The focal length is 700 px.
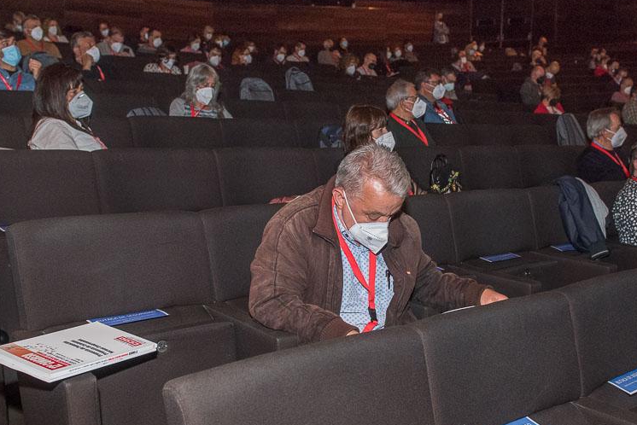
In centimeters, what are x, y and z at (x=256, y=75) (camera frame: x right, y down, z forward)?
(-76, -170, 872)

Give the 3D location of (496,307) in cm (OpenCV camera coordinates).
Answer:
(45, 24, 175)

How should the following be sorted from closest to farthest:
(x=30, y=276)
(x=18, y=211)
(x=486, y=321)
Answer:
1. (x=486, y=321)
2. (x=30, y=276)
3. (x=18, y=211)

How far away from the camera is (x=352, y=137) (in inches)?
129

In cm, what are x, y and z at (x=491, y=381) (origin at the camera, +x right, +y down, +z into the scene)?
(42, 41, 168)

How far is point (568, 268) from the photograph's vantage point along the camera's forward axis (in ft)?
10.8

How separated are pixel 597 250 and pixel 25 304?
8.50ft

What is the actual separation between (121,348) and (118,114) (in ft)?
11.7

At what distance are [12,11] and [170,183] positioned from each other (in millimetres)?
10678

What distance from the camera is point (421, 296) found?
8.06 ft

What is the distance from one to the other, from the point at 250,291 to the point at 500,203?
183 cm

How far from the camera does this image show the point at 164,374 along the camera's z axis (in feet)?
6.65

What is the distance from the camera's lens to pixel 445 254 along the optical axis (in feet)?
10.6

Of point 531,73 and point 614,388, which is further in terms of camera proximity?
point 531,73

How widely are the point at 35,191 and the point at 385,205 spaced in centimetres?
161

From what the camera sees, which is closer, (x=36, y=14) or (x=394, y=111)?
(x=394, y=111)

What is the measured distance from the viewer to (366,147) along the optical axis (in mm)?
2104

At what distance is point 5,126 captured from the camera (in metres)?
3.65

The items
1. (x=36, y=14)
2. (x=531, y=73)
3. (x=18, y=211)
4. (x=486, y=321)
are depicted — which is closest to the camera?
(x=486, y=321)

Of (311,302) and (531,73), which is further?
(531,73)

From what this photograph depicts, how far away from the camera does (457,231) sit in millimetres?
3284

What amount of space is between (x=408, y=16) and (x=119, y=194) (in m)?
14.7

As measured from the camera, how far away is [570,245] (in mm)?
3795
